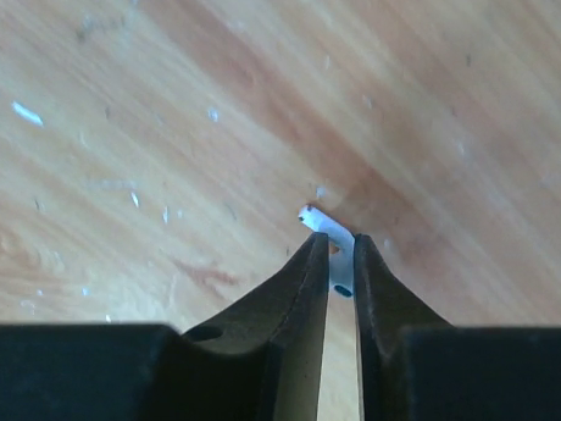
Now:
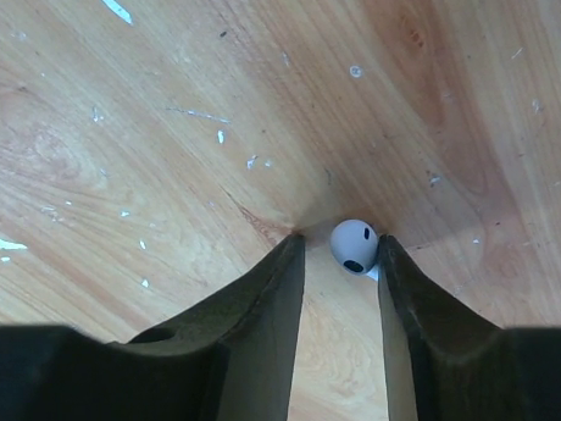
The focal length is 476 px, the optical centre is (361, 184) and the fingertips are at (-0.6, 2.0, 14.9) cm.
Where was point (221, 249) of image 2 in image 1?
[173, 307]
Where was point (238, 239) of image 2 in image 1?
[183, 294]
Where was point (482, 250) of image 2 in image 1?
[397, 252]
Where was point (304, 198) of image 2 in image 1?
[220, 238]
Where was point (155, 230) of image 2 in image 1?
[114, 301]
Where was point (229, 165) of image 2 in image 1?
[150, 222]
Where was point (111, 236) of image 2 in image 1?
[81, 316]
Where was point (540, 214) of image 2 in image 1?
[429, 200]
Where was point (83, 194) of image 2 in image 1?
[49, 280]
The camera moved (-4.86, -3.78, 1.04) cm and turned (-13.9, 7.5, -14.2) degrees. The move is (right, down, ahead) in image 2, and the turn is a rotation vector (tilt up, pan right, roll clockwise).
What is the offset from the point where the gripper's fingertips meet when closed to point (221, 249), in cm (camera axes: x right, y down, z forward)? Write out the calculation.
In image 1: (173, 307)
Lens distortion: small
With the camera's turn undone = (173, 307) rotated by (13.9, -7.5, 14.2) degrees = (90, 135)
Parallax in x = 90 - 221 = -131 px
Pixels from centre = 90 - 361 = -271 px
Depth = (focal length · move right - pixels from centre · move ahead) / parallax = (476 · (-4.86) - (-271) · 1.04) / (-131) = (-2313.36 - (-281.84)) / (-131) = -2031.52 / (-131) = 15.5 cm
Right of the camera = (x - centre x) · depth / focal length = (221 - 361) · 15.5 / 476 = -4.6 cm
Down from the camera = (y - centre y) · depth / focal length = (249 - 184) · 15.5 / 476 = 2.1 cm
Offset = (right, down, depth) - fingertips = (-4.6, 2.1, 15.5) - (-0.6, 2.0, 14.9) = (-4.0, 0.1, 0.6) cm
Would the fingertips close on that exact spot? maybe
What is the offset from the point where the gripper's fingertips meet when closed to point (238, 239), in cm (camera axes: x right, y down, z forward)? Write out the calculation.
In image 1: (183, 294)
Lens distortion: small
With the camera's turn undone = (183, 294) rotated by (13.9, -7.5, 14.2) degrees = (103, 124)
Parallax in x = 103 - 238 = -135 px
Pixels from centre = 103 - 361 = -258 px
Depth = (focal length · move right - pixels from centre · move ahead) / parallax = (476 · (-4.86) - (-258) · 1.04) / (-135) = (-2313.36 - (-268.32)) / (-135) = -2045.04 / (-135) = 15.1 cm
Right of the camera = (x - centre x) · depth / focal length = (238 - 361) · 15.1 / 476 = -3.9 cm
Down from the camera = (y - centre y) · depth / focal length = (239 - 184) · 15.1 / 476 = 1.7 cm
Offset = (right, down, depth) - fingertips = (-3.9, 1.7, 15.1) - (-0.6, 2.0, 14.9) = (-3.3, -0.3, 0.2) cm
Would the fingertips close on that exact spot? maybe
